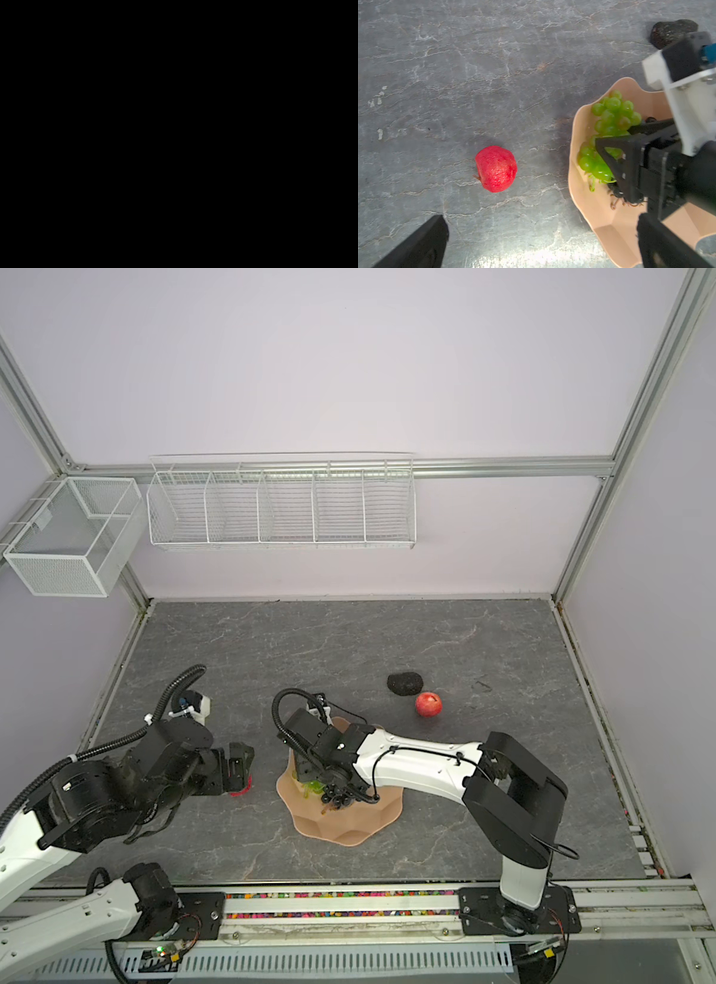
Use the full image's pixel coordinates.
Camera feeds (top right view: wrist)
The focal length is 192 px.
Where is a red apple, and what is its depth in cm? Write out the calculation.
Position in the image: (496, 169)
Edge pixels: (477, 169), (517, 169)
Apparent span = 517 - 477 = 40 px
Actual span ≈ 5.2 cm
Distance = focal length × actual span / apparent span = 192 × 5.2 / 40 = 25.0 cm
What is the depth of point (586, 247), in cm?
29.2
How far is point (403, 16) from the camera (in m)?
0.335
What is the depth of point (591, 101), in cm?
35.2
